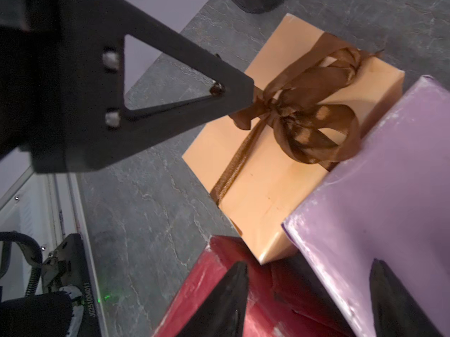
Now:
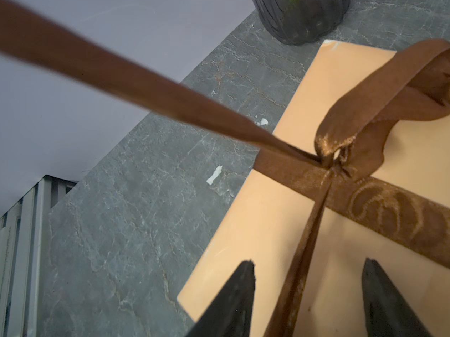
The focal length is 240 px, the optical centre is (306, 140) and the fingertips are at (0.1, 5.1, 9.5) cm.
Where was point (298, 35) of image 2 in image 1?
[256, 6]
